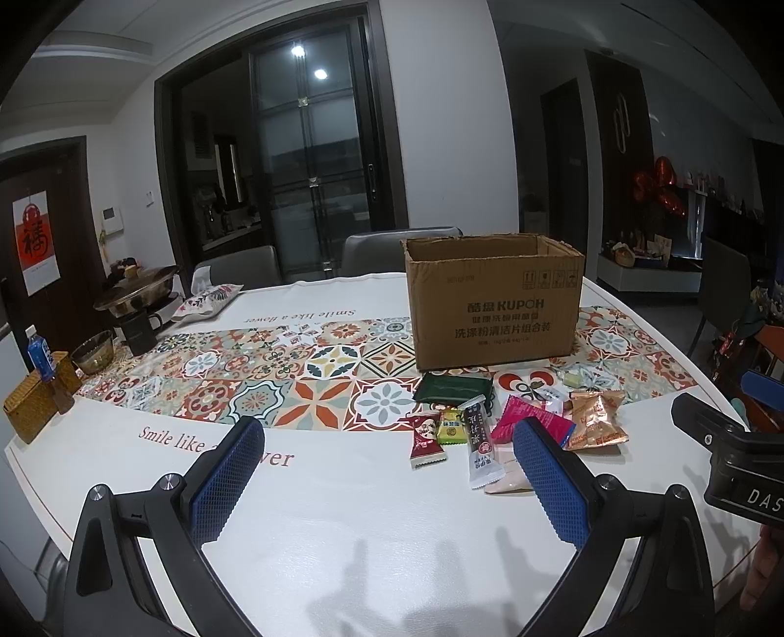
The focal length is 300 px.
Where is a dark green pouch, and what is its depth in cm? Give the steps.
Position in the image: (452, 388)
Edges: (417, 385), (495, 396)
Size in pixels = √((495 - 417)² + (396 - 385)²) = 79 px
Actual size ≈ 9.7 cm
Depth = focal length × actual size / size in pixels = 300 × 9.7 / 79 = 36.8 cm
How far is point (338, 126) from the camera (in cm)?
134.6
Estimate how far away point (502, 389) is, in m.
0.351
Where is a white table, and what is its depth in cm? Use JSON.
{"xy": [343, 515], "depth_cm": 22.8}
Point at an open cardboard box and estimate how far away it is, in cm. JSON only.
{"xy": [495, 304], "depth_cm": 35.1}
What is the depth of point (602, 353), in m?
0.379
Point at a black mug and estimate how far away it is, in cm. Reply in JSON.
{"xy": [140, 329], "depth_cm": 56.0}
